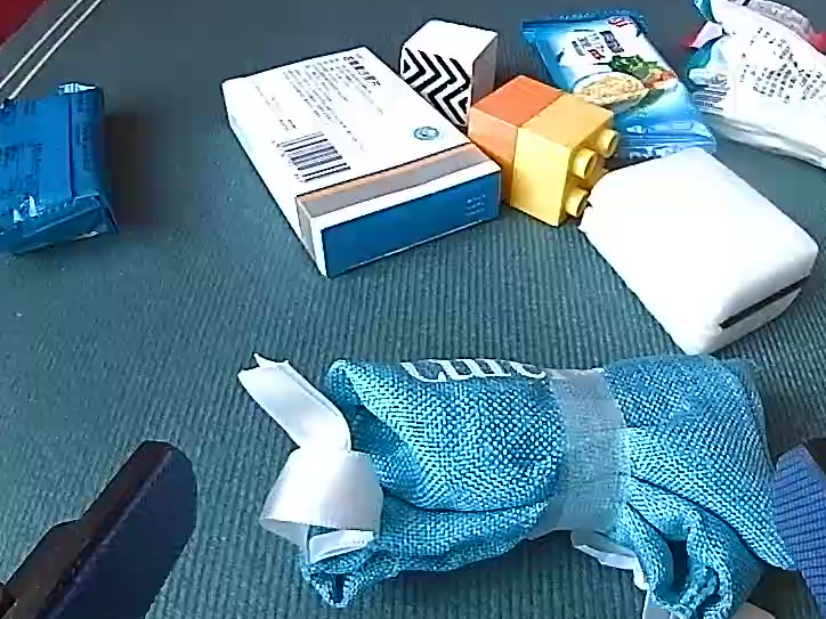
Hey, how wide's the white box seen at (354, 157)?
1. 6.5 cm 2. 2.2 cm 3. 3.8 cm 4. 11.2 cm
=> 1.
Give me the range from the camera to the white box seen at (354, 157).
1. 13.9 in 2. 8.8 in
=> 2.
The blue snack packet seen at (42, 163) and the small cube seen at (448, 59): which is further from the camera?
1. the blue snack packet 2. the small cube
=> 2.
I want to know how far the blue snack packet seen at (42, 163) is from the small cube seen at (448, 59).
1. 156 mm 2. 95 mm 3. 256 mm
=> 1.
